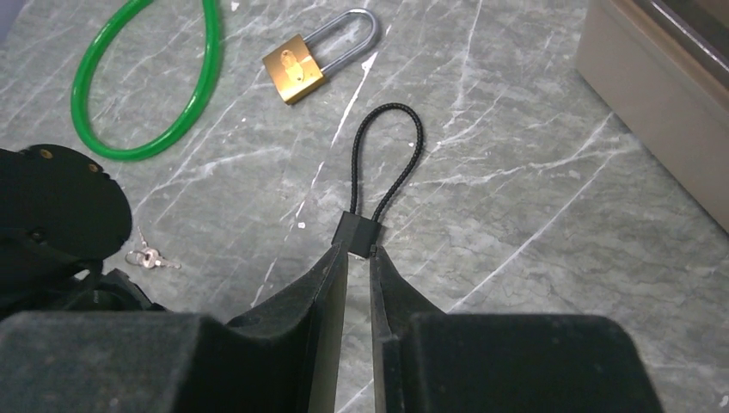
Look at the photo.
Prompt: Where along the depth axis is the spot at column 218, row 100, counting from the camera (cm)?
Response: 38.9

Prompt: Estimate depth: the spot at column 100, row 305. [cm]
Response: 22.5

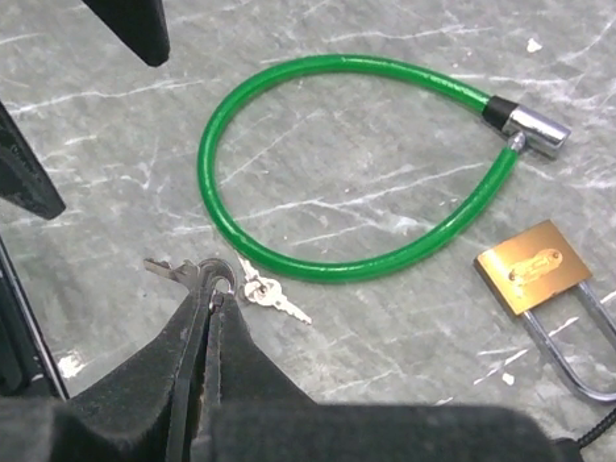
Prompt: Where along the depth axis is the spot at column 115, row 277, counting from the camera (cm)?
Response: 40.5

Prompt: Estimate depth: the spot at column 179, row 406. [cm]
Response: 7.9

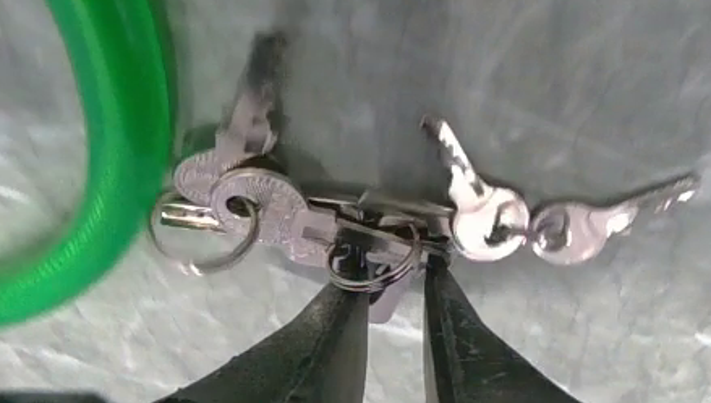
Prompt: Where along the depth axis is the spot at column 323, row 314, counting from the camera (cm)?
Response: 11.1

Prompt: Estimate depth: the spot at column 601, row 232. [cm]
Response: 13.1

